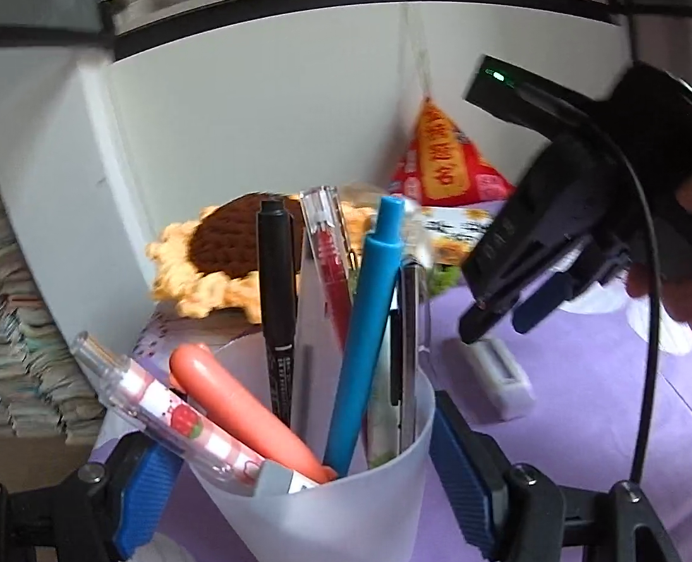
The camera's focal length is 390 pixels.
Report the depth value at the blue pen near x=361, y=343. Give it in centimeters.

9.3 centimetres

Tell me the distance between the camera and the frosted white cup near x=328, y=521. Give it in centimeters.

8.7 centimetres

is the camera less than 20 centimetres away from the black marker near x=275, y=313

yes

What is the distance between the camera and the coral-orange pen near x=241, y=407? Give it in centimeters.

9.7 centimetres

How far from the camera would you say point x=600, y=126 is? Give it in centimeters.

10.5 centimetres

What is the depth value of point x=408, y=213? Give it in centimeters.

30.6 centimetres

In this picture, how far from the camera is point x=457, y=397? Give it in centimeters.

21.2 centimetres

